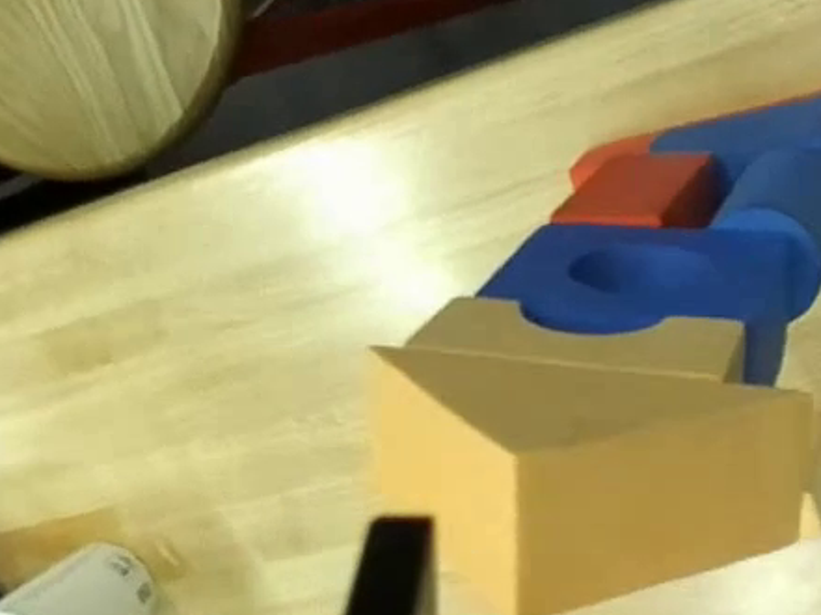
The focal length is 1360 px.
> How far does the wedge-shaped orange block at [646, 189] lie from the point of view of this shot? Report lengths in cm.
about 43.1 cm
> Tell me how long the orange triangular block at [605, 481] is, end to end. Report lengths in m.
about 0.095 m
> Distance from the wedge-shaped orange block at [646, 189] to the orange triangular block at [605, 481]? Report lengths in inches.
about 7.2 in
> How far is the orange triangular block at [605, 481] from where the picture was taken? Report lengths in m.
about 0.270 m
